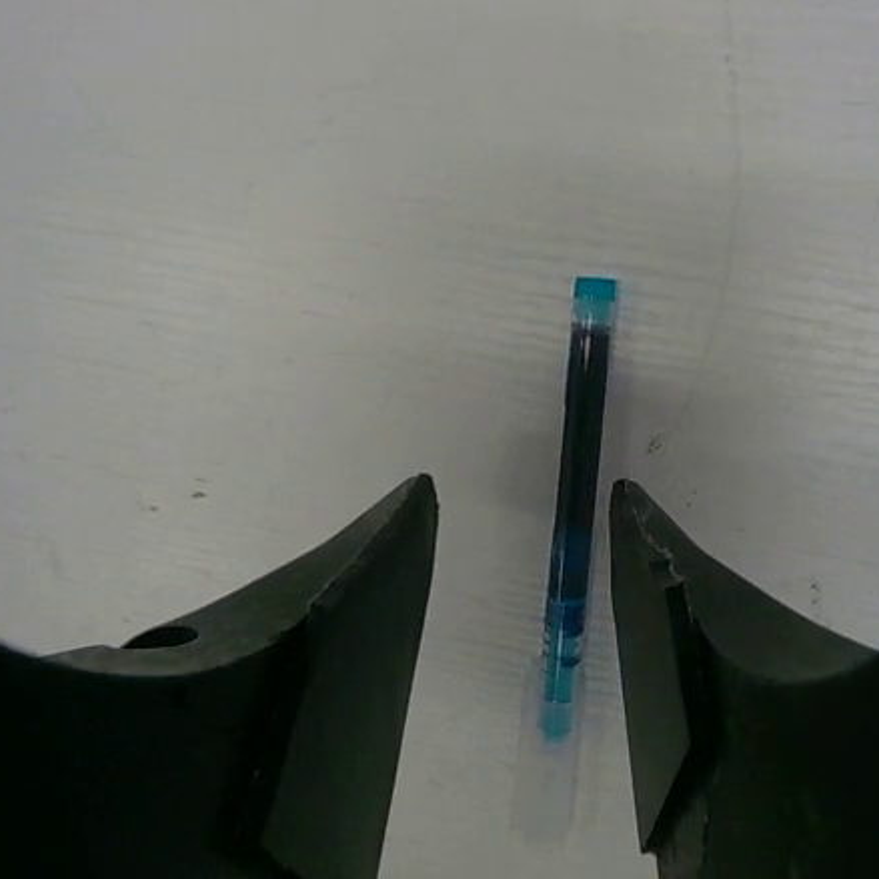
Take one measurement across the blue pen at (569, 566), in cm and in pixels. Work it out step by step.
True size: about 11.6 cm
Edge pixels: (553, 738), (596, 279)
Size in the image = sqrt((596 - 553)^2 + (738 - 279)^2) = 461 px
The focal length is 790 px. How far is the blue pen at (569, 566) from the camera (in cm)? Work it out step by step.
Distance from the camera = focal length * true size / size in the image = 790 * 11.6 / 461 = 19.9 cm
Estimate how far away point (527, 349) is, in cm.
19.1
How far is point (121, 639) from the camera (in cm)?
22.3
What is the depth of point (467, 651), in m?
0.203
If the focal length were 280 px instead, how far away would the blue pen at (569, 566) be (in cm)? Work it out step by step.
Distance from the camera = focal length * true size / size in the image = 280 * 11.6 / 461 = 7.0 cm
